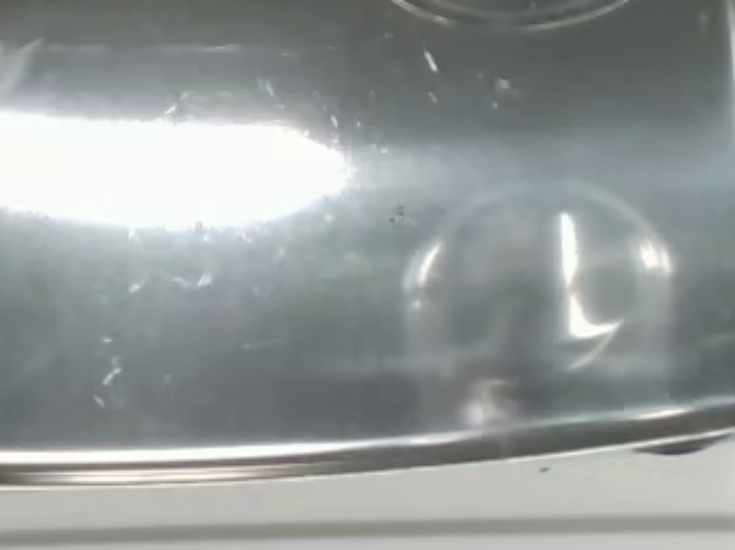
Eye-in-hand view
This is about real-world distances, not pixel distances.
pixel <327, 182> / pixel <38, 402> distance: 6 cm
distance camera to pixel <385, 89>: 23 cm
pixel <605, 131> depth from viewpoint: 22 cm
